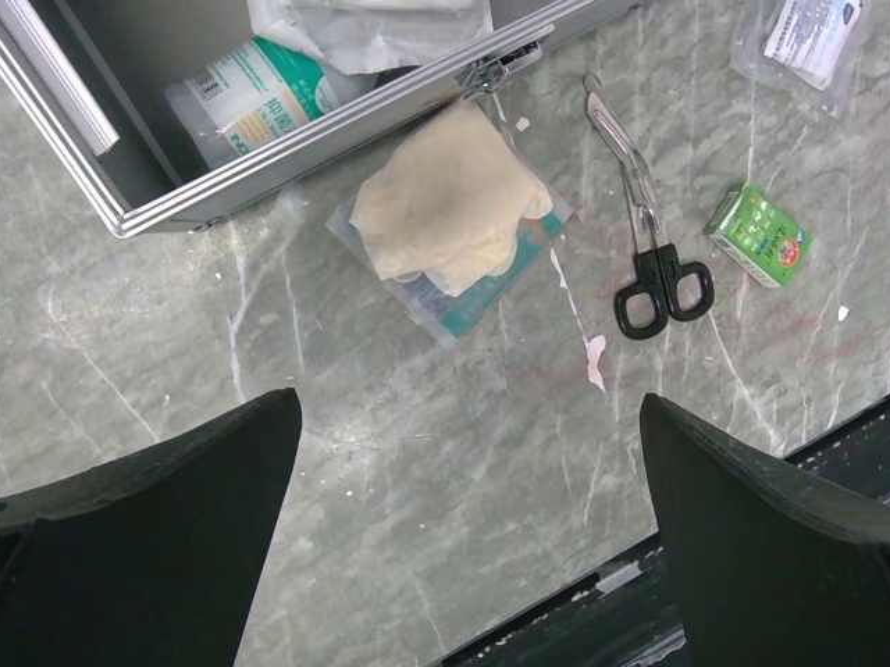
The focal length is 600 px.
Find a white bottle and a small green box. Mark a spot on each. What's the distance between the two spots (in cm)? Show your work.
White bottle: at (259, 91), depth ~ 22.3 cm
Small green box: at (759, 238), depth ~ 33.4 cm
Difference across the image ~ 24.0 cm
Depth difference = 33.4 - 22.3 = 11.1 cm
Distance = sqrt(difference across the image**2 + depth difference**2) = sqrt(24.0**2 + 11.1**2) = 26.4 cm
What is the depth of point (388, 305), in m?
0.30
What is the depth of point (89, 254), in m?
0.26
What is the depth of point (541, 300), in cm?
32.3
